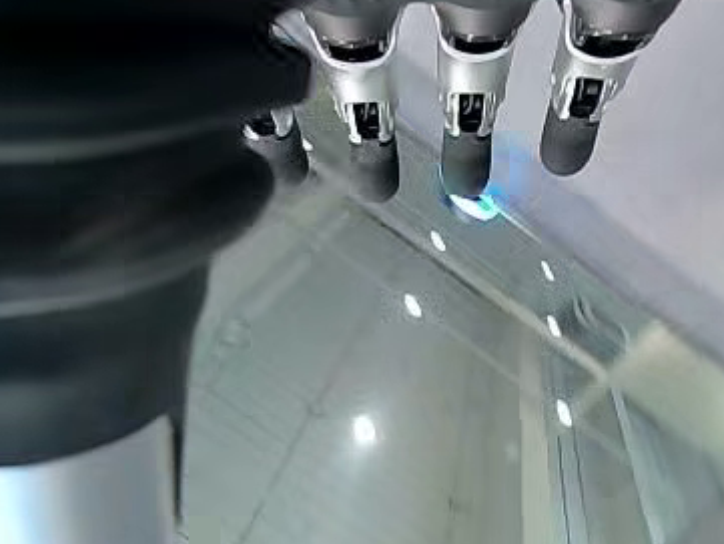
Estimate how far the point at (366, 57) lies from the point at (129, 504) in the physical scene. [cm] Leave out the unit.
10.9
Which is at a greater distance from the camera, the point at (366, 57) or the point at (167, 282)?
point at (366, 57)
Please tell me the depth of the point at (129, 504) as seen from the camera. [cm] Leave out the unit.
7.4
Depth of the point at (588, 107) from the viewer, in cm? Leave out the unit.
16.5
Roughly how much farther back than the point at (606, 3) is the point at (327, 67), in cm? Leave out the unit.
3.7
